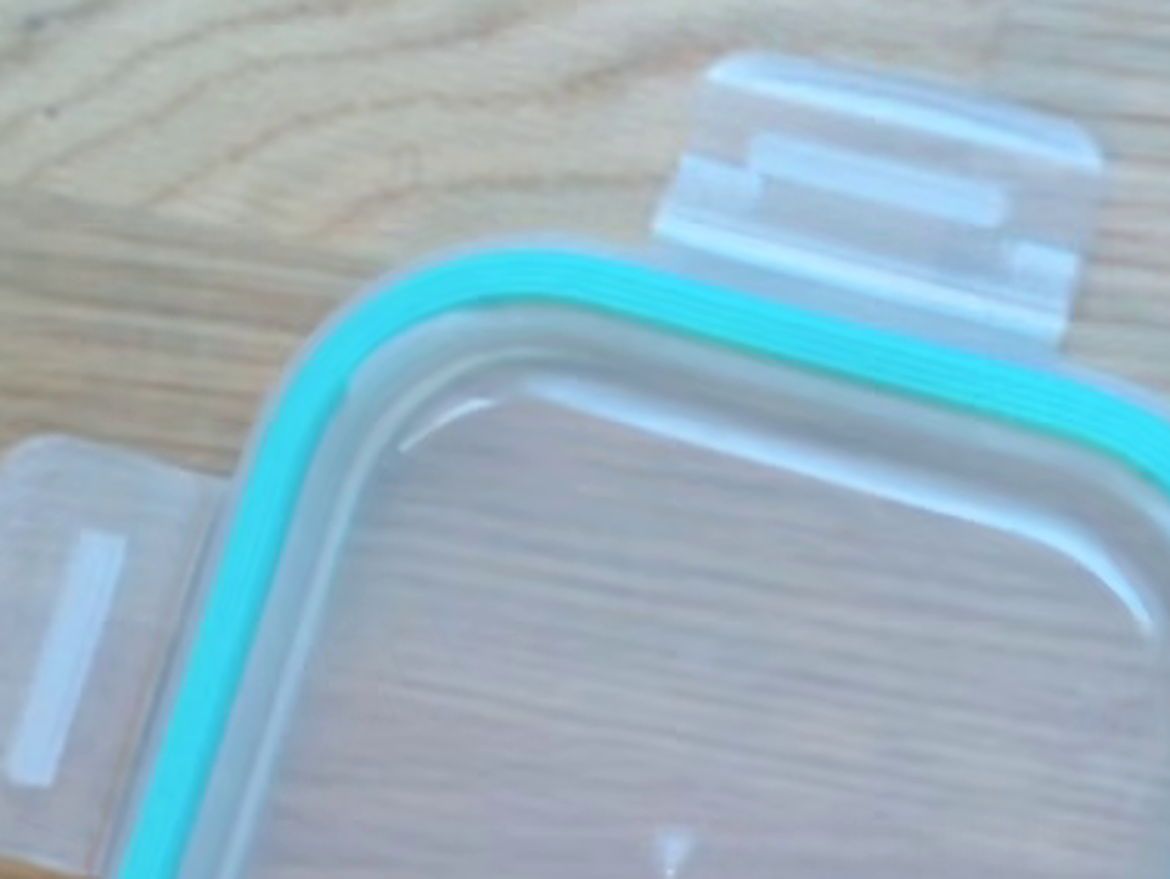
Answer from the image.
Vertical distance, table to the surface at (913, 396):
0.0 in
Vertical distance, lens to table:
8.5 in
